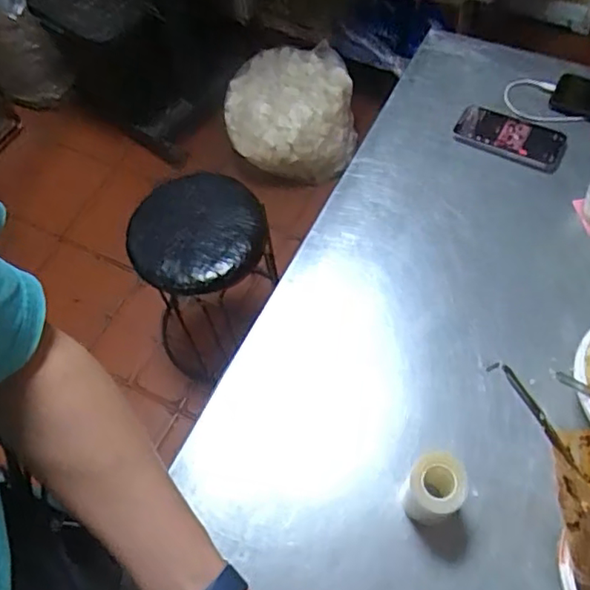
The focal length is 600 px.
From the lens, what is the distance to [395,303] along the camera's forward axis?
723 mm

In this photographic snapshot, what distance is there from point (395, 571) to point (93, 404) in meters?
0.359

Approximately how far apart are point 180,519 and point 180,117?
1.630 m

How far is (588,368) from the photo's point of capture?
622 millimetres

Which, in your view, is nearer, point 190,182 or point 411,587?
point 411,587

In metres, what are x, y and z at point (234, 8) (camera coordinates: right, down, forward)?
(-0.187, -0.881, 1.821)

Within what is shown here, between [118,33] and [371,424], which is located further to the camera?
[118,33]

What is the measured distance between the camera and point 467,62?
0.948 m

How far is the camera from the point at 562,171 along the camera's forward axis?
82.1cm

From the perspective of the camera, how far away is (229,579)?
1.356 ft

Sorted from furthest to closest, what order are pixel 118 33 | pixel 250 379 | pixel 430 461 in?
pixel 118 33, pixel 250 379, pixel 430 461

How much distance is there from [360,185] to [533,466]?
1.365ft

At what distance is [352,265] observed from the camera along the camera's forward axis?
29.57 inches

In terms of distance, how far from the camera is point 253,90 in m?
1.661

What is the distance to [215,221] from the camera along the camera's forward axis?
119.1cm

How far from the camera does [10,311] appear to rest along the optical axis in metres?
0.364

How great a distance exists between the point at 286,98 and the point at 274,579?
4.424ft

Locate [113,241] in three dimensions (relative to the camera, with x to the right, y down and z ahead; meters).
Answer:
(-0.657, -0.195, 2.165)

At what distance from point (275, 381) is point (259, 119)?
1.147 meters

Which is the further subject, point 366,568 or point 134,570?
point 366,568

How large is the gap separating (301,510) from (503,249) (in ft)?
1.309

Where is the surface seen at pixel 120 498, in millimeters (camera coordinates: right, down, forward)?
(-117, 136, 402)

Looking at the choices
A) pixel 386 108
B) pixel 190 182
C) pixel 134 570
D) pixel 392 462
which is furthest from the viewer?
pixel 190 182
